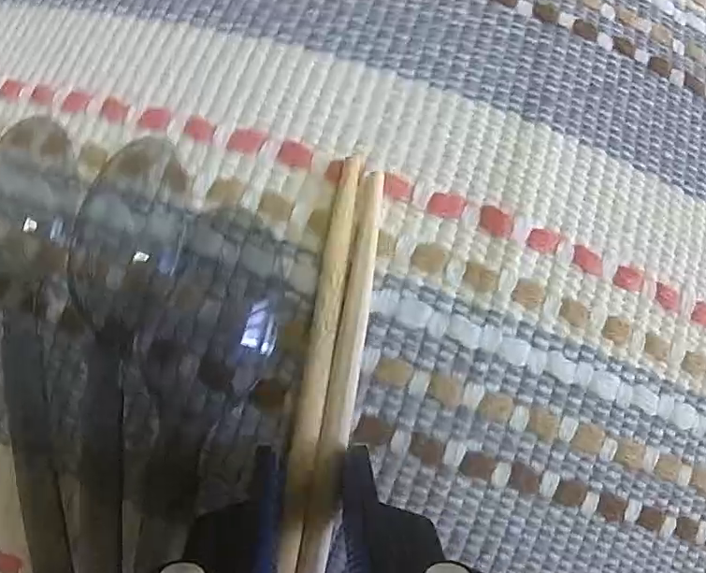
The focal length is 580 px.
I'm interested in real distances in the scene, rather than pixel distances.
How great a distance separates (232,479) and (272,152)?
0.262 feet

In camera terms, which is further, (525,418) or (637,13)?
(637,13)

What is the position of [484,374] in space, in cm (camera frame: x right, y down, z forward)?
(3.1, 2.0, 13.2)

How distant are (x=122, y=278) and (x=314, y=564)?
0.083 meters

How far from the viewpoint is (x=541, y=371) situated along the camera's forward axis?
133mm

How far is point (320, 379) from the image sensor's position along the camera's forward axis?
13.0 centimetres

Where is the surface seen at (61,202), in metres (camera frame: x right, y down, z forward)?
(-0.076, -0.023, 0.137)

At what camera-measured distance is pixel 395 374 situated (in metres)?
0.131

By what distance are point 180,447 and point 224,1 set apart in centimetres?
12.3

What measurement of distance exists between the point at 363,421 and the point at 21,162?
116 mm

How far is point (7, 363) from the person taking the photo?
0.423ft

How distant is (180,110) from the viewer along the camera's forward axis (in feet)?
0.465

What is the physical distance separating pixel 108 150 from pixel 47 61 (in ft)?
0.135

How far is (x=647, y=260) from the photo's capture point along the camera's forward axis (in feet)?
0.454

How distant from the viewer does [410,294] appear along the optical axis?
0.135 meters

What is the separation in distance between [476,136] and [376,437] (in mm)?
79

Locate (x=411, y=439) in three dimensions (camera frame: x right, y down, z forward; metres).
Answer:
(0.014, 0.035, 0.129)

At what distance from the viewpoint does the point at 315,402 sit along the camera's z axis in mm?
129

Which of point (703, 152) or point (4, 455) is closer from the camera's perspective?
point (4, 455)

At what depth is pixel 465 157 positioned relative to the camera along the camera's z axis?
0.142 metres

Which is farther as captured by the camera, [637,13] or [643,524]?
[637,13]
